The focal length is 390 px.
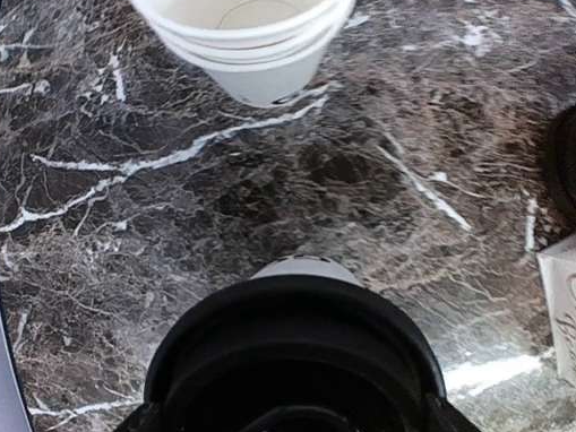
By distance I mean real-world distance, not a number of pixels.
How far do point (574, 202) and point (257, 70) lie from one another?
21.6cm

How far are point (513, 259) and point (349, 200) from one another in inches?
5.13

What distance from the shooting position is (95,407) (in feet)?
0.849

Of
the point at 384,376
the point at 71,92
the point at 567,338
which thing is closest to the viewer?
the point at 384,376

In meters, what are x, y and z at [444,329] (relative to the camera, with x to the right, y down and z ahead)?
(0.110, 0.080, 0.251)

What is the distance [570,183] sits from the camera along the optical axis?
0.202m

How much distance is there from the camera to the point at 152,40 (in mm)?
252

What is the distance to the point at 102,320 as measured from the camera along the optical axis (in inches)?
10.13

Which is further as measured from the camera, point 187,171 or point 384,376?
point 187,171

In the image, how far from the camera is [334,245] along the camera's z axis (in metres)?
0.252

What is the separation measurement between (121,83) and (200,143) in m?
0.079

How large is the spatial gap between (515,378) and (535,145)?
0.180m

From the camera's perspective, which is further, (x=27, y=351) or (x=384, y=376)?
(x=27, y=351)

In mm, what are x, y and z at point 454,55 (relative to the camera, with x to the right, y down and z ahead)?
(120, -116, 247)

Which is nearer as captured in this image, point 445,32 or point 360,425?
point 360,425

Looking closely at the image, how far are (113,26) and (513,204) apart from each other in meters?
0.326

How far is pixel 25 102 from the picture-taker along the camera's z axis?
0.256 metres

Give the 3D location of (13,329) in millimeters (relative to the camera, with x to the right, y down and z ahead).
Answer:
(-231, 95, 260)

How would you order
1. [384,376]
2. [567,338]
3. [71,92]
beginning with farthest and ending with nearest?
[71,92], [567,338], [384,376]

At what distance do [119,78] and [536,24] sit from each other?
13.01 inches

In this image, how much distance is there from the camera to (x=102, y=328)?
0.844 feet

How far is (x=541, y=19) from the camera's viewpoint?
244 mm

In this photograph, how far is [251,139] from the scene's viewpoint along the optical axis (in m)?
0.252
